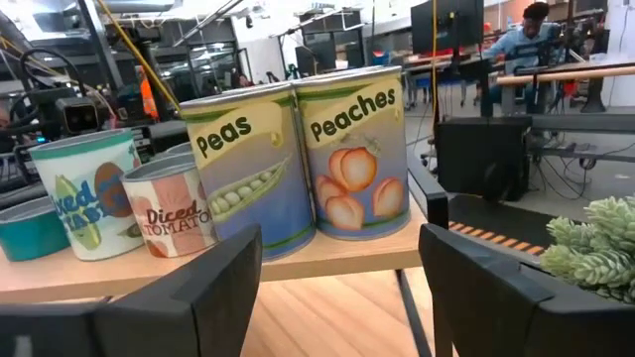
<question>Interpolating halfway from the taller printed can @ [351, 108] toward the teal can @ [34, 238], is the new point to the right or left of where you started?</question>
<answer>left</answer>
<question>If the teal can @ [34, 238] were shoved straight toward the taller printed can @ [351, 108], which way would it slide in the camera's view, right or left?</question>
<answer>right</answer>
